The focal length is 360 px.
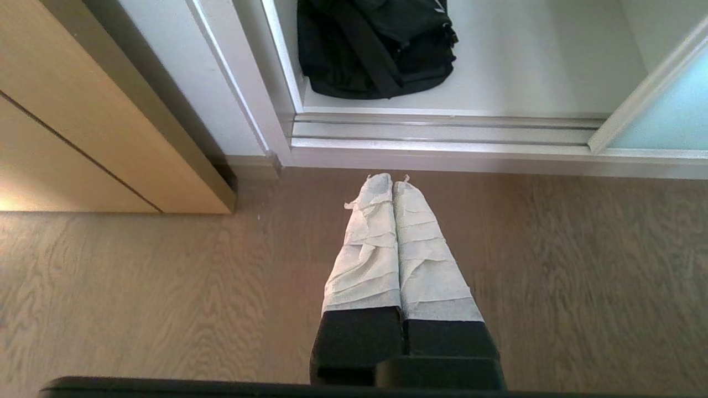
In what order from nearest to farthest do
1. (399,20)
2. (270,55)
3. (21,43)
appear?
1. (21,43)
2. (270,55)
3. (399,20)

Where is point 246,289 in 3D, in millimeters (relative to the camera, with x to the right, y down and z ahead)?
(-216, 171, 716)

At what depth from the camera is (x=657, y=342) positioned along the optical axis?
64.9 centimetres

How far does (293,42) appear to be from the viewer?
0.701 metres

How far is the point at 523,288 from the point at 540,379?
16.2 centimetres

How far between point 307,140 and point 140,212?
406mm

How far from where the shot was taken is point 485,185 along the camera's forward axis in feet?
2.619

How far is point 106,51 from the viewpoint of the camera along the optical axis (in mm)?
395

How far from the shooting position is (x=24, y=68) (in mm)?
395

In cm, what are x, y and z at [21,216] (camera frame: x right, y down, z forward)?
(-75.3, 2.8, 80.1)

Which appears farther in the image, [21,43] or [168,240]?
[168,240]

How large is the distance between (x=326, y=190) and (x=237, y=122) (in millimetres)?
244

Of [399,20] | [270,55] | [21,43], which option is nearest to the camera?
[21,43]

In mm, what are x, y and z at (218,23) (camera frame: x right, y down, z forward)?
(-182, -243, 476)

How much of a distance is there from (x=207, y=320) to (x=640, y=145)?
0.937 m

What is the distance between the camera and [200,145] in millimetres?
713

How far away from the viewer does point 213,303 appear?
0.708 metres

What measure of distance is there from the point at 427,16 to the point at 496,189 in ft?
1.355

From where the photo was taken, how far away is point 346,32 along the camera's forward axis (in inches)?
27.61

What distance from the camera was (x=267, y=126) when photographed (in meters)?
0.686

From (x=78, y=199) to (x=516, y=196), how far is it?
908mm

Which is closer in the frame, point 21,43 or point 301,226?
point 21,43
